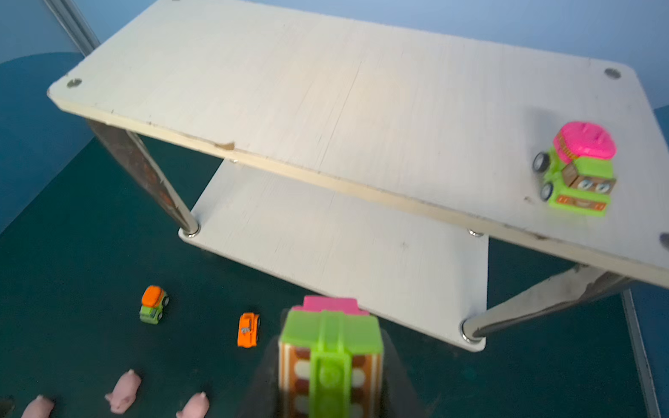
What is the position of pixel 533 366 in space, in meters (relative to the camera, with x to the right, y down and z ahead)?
(0.300, 0.222, 0.473)

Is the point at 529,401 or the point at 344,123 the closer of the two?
the point at 344,123

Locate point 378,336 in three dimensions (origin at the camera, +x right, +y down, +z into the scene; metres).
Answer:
(0.010, 0.028, 0.072)

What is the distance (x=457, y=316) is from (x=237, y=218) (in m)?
0.377

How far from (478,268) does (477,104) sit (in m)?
0.307

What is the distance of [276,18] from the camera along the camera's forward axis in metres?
0.296

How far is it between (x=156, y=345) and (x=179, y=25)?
0.446m

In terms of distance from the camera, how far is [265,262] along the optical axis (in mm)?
465

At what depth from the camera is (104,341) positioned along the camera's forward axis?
0.461 meters

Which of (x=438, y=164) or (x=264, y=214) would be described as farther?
(x=264, y=214)

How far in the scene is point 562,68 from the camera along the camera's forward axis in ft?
0.868

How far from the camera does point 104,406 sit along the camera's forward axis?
42.3 cm

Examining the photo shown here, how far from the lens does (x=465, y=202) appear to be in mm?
193

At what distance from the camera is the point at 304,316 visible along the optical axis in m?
0.075

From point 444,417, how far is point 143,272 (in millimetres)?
539

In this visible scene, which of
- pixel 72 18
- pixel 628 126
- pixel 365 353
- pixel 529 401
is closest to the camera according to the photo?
pixel 365 353

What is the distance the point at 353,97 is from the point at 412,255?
0.307 meters

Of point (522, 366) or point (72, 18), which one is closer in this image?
point (522, 366)

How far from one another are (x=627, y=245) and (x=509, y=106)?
117 millimetres

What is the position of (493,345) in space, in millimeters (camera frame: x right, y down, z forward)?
(248, 200, 484)

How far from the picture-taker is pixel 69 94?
0.231 meters

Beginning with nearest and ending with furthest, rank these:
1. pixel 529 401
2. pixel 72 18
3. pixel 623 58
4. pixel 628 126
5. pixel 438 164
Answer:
pixel 438 164, pixel 628 126, pixel 623 58, pixel 529 401, pixel 72 18

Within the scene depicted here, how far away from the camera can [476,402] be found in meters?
0.448
